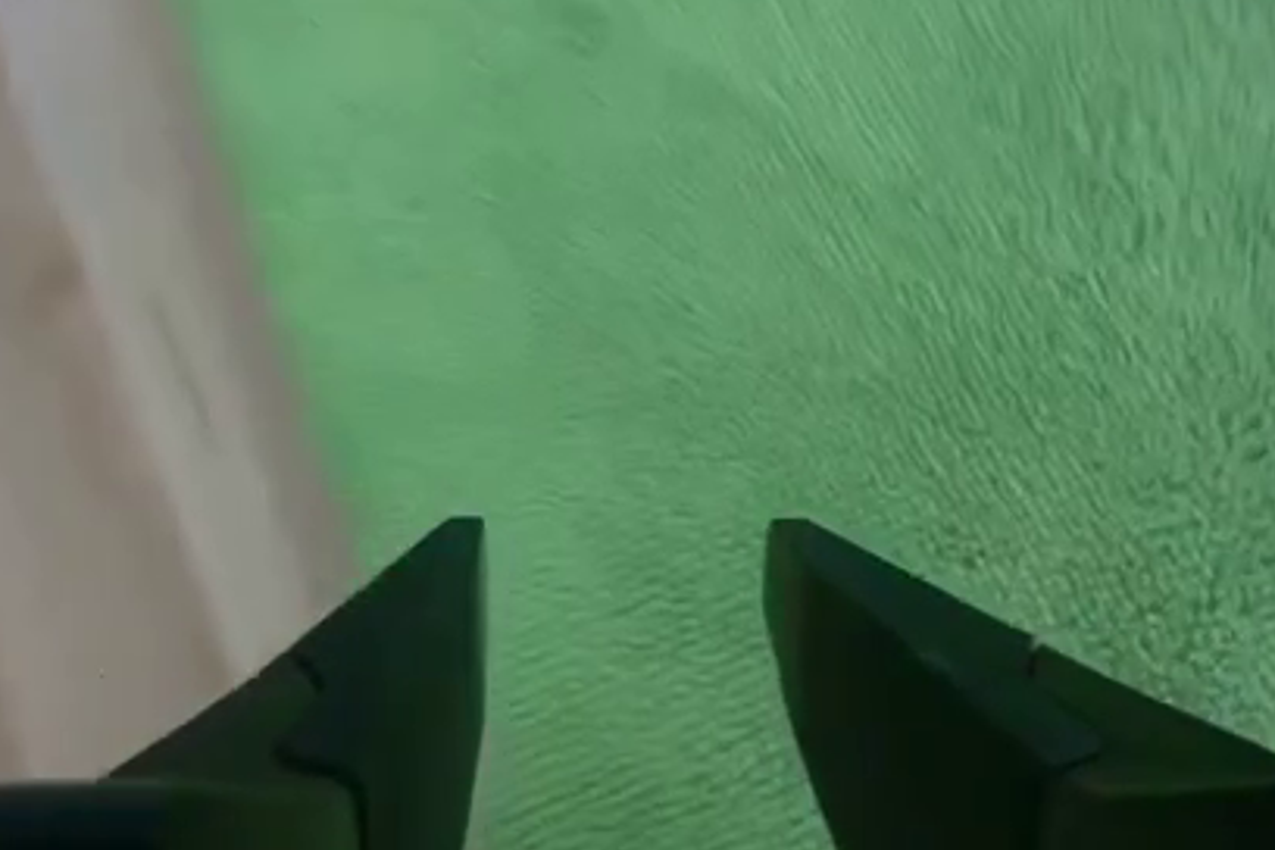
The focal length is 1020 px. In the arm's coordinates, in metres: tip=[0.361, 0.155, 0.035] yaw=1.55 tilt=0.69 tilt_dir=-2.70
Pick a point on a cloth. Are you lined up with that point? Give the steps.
Cloth: pixel (923, 185)
Going straight down, the gripper lands at: (728, 577)
Gap right in the picture ~ 0.032 m
Gap up in the picture ~ 0.058 m
Picture right, in the arm's axes = (cos(yaw), sin(yaw)) = (cos(1.55), sin(1.55)) = (0.021, 1.000)
Picture up, in the arm's axes = (-sin(yaw), cos(yaw)) = (-1.000, 0.021)
Move = gap right * picture right + gap up * picture up = 0.032 * (0.021, 1.000) + 0.058 * (-1.000, 0.021) = (-0.057, 0.033) m
Goal = tip + move = (0.361, 0.155) + (-0.057, 0.033) = (0.304, 0.188) m
Distance to move = sqrt((-0.057)**2 + 0.033**2) = 0.066 m
Lined up (within 0.02 m)? 0.066 >= 0.02, so no
